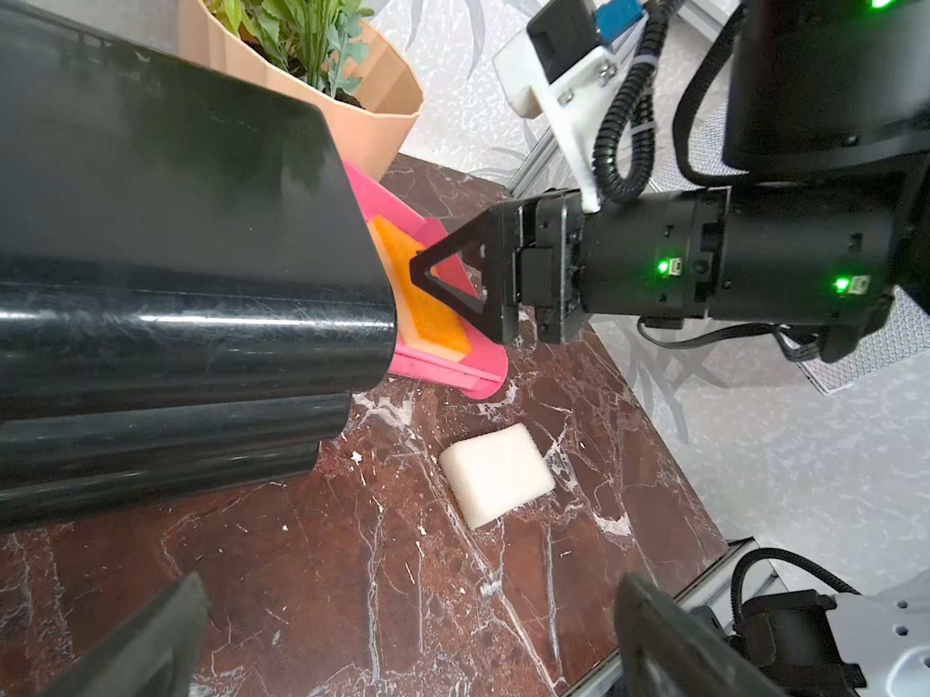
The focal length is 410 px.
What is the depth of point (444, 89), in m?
0.69
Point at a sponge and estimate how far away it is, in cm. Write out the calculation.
Location: (430, 329)
Opposite edges: (374, 218), (446, 358)
Apparent size = √((446 − 374)² + (358 − 218)²) = 157 px
True size ≈ 12.5 cm
Depth = focal length × true size / apparent size = 410 × 12.5 / 157 = 32.6 cm
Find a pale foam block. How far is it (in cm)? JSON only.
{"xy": [495, 469], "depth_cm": 39.2}
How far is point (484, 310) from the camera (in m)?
0.23
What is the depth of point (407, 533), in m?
0.34
